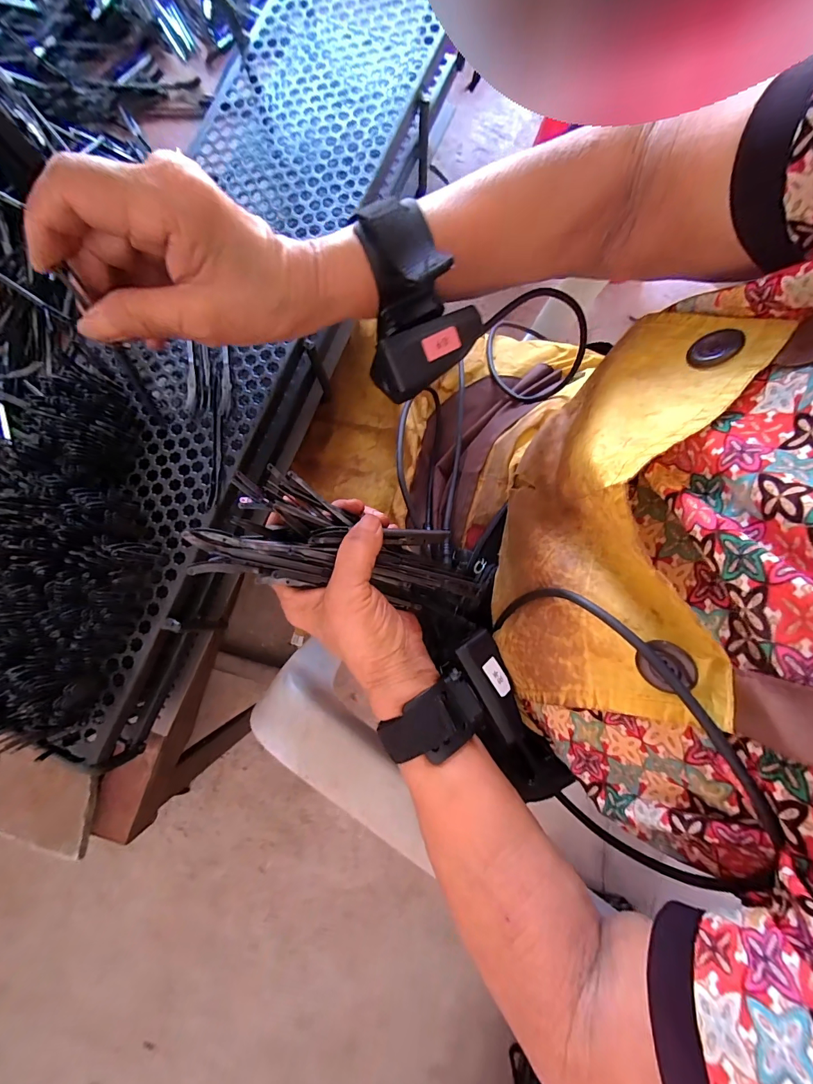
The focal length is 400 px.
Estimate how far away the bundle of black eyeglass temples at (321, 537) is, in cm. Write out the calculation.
Edge pixels: (182, 535), (482, 586)
Real size ≈ 18.9 cm
Size in pixels = √((482 − 182)² + (586 − 535)²) = 304 px
Depth = focal length × real size / size in pixels = 400 × 18.9 / 304 = 24.9 cm
